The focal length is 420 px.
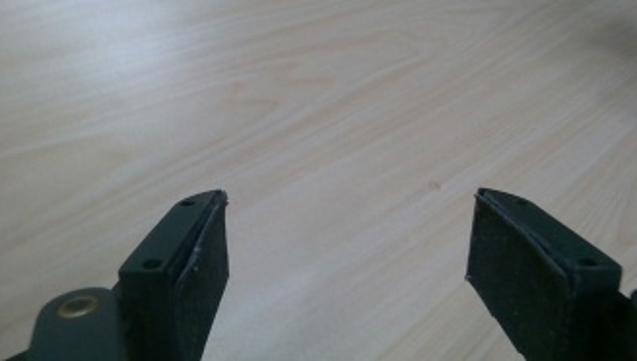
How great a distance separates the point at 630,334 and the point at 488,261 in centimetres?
3.3

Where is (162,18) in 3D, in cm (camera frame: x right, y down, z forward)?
(-9.6, -9.9, 25.6)

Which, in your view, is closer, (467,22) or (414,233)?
(414,233)

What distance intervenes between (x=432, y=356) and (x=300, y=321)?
52 millimetres

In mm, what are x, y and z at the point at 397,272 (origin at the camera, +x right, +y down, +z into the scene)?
(33, 39, 178)

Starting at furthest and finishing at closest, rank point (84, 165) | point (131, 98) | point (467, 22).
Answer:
point (467, 22) > point (131, 98) > point (84, 165)

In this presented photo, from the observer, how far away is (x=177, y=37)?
0.25 m

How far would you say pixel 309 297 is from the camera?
0.537 ft

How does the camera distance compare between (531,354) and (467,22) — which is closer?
(531,354)

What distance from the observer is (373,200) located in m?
0.20

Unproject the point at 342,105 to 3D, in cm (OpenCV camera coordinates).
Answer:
(1.3, -4.2, 23.6)

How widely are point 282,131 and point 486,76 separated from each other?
0.15 m

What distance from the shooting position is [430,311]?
0.557ft

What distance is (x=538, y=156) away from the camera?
242 millimetres

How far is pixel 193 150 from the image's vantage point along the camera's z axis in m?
0.20

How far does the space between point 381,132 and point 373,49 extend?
0.249 feet

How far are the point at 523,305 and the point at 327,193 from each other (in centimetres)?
12.3

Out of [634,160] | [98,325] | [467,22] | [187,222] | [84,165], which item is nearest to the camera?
[98,325]

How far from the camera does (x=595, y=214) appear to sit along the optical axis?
22.2 cm

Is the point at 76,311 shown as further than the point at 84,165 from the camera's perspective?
No

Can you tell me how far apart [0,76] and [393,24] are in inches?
9.40

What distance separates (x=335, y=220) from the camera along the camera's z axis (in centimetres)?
18.8

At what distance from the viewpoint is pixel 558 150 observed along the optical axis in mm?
248
